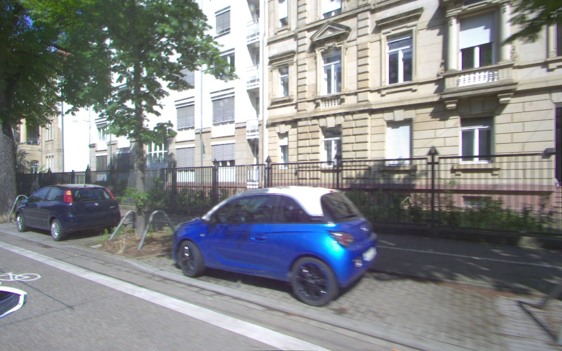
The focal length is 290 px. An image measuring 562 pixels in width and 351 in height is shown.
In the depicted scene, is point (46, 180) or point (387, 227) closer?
point (387, 227)

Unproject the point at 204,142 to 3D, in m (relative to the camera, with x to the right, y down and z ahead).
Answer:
(-5.40, -2.60, 20.07)

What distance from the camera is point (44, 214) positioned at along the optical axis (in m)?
8.23

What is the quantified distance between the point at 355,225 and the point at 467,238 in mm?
4411

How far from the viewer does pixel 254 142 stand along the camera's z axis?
61.0 ft

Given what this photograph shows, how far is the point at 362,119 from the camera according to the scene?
45.7 feet

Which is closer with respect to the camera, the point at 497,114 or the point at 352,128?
the point at 497,114

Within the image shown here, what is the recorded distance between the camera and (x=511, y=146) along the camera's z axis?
11.0 meters

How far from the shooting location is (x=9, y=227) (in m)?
10.0

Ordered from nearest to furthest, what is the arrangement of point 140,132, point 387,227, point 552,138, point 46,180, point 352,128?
point 140,132, point 387,227, point 552,138, point 352,128, point 46,180

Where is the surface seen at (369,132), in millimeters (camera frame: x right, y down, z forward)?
(4255, -2237, 13809)

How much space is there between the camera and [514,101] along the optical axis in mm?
10985

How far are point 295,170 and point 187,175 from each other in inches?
241

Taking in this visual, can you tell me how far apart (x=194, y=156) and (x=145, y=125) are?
13.4 m

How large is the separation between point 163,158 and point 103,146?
9027 mm

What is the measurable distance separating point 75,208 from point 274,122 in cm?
1105

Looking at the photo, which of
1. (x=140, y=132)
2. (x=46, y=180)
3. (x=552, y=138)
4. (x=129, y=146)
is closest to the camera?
(x=140, y=132)

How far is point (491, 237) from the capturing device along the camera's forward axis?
6.50m

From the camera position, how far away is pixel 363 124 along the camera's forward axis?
13.9 metres

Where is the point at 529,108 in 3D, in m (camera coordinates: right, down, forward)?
(9.28, -2.60, 10.76)

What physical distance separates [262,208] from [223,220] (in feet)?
4.06

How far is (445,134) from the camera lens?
12172mm

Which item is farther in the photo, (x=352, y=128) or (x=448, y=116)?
(x=352, y=128)
